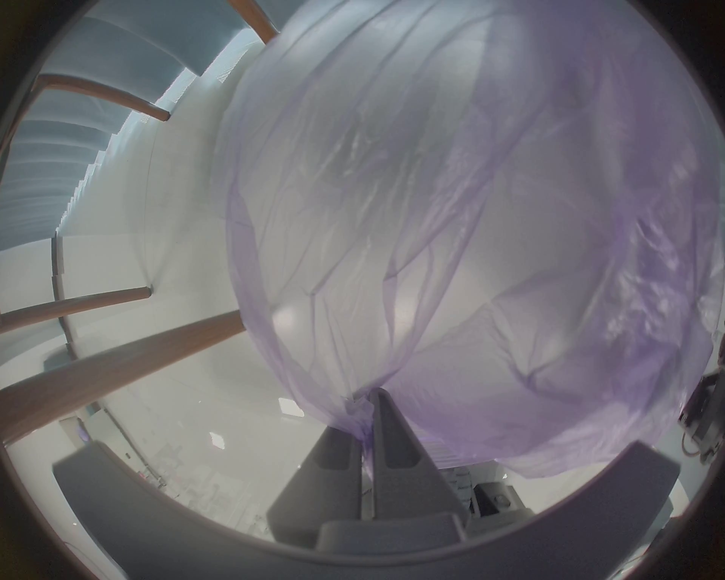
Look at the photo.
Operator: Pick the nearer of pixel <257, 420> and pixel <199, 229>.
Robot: Pixel <199, 229>.
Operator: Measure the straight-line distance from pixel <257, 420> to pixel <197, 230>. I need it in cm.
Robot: 39.7 centimeters.
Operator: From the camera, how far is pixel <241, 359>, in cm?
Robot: 30.6 centimeters.
